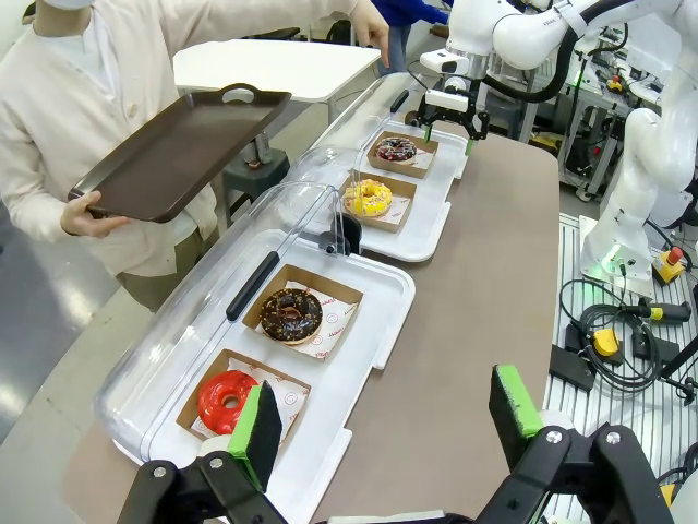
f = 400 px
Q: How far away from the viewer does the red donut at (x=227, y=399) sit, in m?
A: 0.488 metres.
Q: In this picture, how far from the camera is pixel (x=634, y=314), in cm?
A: 74.6 centimetres.
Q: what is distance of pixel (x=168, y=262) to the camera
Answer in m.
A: 0.785 metres.
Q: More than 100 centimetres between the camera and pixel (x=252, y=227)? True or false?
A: False.
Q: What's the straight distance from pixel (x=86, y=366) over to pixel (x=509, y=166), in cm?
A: 176.6 centimetres.
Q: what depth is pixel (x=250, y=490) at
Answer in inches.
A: 3.2 inches.
